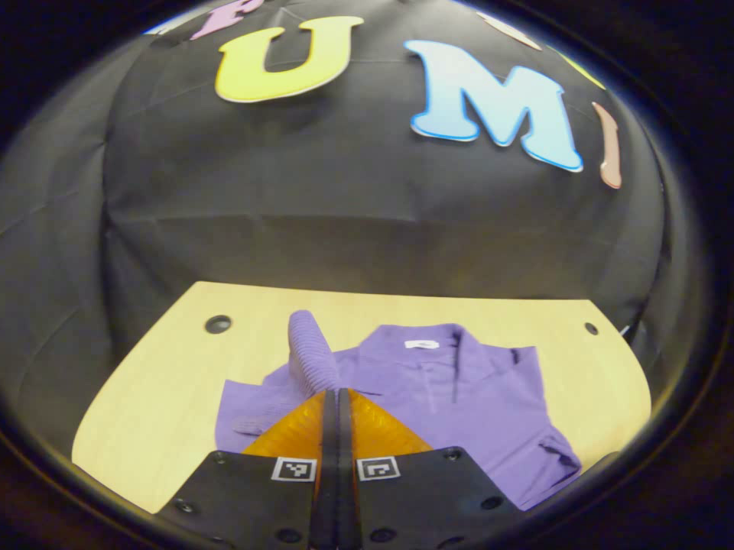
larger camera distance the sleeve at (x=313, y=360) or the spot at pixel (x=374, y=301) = the spot at pixel (x=374, y=301)
